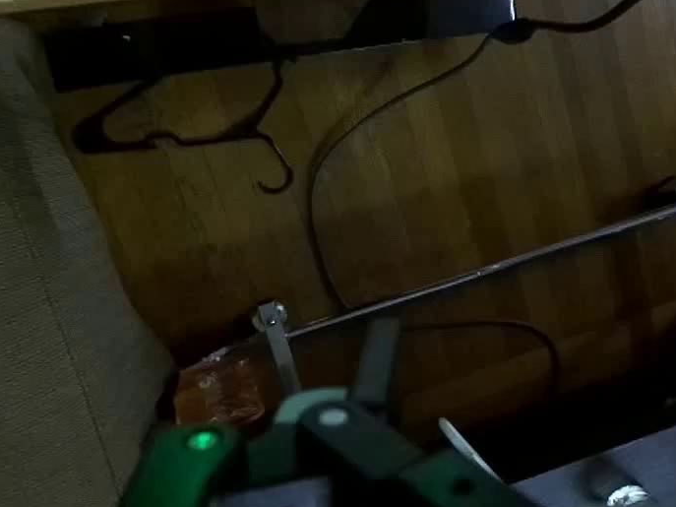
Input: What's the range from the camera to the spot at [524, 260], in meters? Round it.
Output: 1.15 m
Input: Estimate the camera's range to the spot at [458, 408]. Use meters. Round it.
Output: 1.23 m
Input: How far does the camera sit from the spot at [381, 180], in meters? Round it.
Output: 1.16 m
